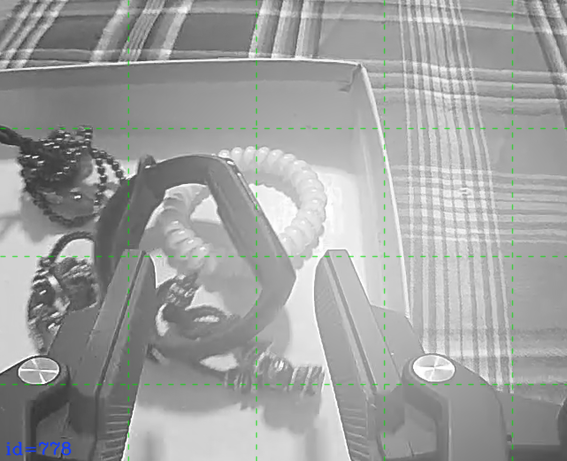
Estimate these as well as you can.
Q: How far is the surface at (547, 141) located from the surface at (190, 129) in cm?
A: About 14.3 cm
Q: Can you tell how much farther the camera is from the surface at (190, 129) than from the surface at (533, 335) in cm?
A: About 4.0 cm
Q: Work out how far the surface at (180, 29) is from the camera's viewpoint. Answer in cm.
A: About 24.6 cm
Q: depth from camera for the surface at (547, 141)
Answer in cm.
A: About 20.2 cm
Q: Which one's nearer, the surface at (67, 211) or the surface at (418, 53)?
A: The surface at (67, 211)
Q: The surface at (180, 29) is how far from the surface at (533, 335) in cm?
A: About 20.3 cm
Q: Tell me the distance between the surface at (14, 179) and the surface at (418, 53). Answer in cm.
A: About 18.2 cm
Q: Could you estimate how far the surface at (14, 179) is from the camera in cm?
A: About 19.5 cm
